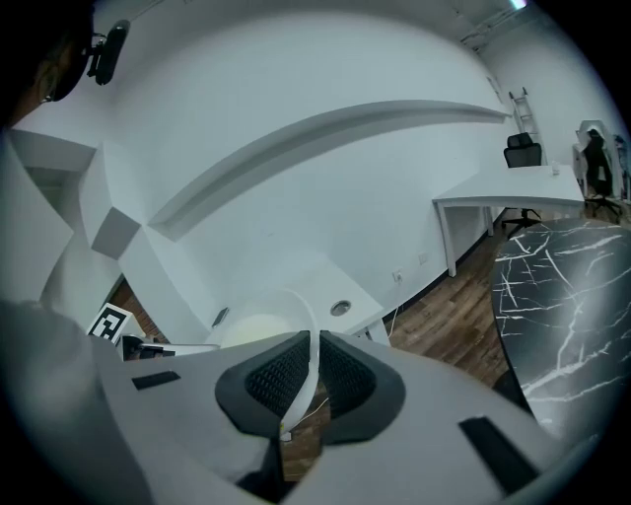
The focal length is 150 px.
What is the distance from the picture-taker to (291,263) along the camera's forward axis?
88.5 centimetres

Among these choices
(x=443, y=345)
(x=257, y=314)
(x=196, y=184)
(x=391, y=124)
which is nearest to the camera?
(x=257, y=314)

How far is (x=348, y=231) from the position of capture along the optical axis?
896 millimetres

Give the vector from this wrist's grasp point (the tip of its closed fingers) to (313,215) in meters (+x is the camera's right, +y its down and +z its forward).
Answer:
(-0.016, -0.287, 0.735)

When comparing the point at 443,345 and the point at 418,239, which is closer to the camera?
the point at 443,345

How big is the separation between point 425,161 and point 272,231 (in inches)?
48.10

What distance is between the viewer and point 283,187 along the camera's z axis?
0.782 meters

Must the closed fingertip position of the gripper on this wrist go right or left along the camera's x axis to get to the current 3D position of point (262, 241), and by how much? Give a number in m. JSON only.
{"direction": "left", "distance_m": 0.306}

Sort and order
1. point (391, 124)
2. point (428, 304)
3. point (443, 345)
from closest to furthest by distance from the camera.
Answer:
point (443, 345) < point (391, 124) < point (428, 304)

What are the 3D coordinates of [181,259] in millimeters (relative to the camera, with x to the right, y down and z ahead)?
(-836, 23, 736)

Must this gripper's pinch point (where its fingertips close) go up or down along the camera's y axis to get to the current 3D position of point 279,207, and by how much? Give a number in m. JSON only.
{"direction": "up", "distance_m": 0.326}

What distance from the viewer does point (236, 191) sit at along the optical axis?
2.435ft

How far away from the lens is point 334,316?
419 millimetres

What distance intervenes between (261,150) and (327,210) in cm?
50.5

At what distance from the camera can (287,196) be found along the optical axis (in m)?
0.796

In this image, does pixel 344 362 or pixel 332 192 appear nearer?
pixel 344 362

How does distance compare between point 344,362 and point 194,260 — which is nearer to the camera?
point 344,362

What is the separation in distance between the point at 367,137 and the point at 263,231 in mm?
879

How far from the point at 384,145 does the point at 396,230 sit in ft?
1.912

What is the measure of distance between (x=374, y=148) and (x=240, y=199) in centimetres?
88.4

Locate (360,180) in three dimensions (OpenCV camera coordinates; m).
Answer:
(0.265, -0.466, 0.835)

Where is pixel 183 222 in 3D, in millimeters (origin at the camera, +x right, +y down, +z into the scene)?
(-812, -206, 719)

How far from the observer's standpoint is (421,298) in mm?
1083

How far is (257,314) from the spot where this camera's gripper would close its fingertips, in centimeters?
7.1

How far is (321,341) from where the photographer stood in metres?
0.099

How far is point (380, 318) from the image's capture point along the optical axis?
358 mm

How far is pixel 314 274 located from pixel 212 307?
0.699 m
